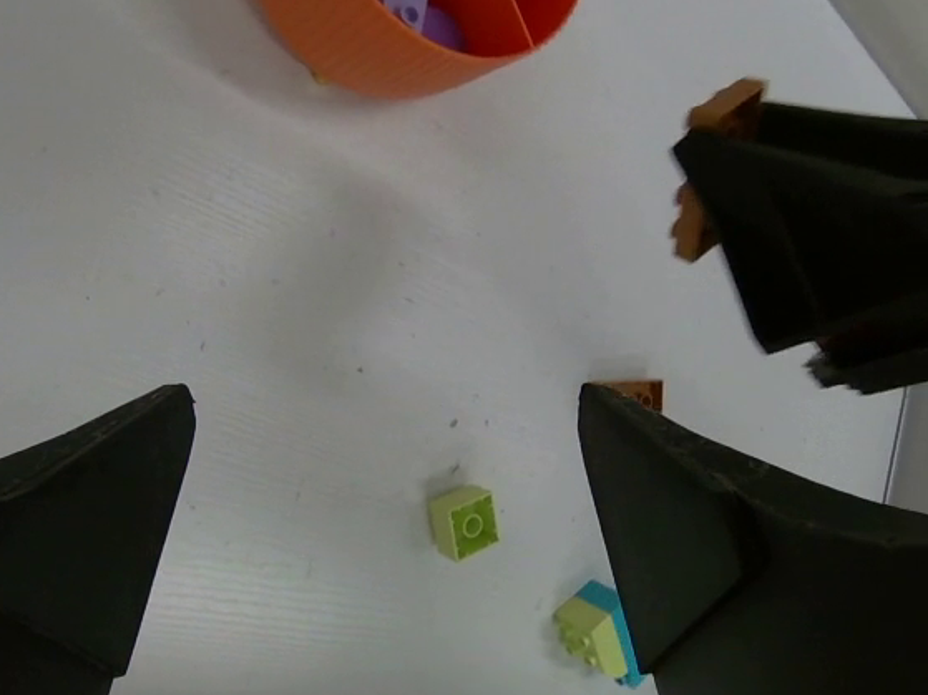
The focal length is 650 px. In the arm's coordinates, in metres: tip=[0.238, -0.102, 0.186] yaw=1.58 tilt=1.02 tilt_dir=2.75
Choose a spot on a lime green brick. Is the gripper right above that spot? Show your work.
Lime green brick: pixel (462, 513)
Spot straight below the gripper: (190, 367)
Error right in the picture ~ 0.144 m
Error up in the picture ~ -0.086 m
Picture right, in the arm's axes = (cos(yaw), sin(yaw)) = (cos(1.58), sin(1.58)) = (-0.009, 1.000)
Picture up, in the arm's axes = (-sin(yaw), cos(yaw)) = (-1.000, -0.009)
Move = error right * picture right + error up * picture up = 0.144 * (-0.009, 1.000) + (-0.086) * (-1.000, -0.009) = (0.085, 0.145) m
Goal = tip + move = (0.238, -0.102) + (0.085, 0.145) = (0.323, 0.043) m
Length of the move = sqrt(0.085**2 + 0.145**2) = 0.168 m
Lined up (within 0.02 m)? 0.168 >= 0.02, so no
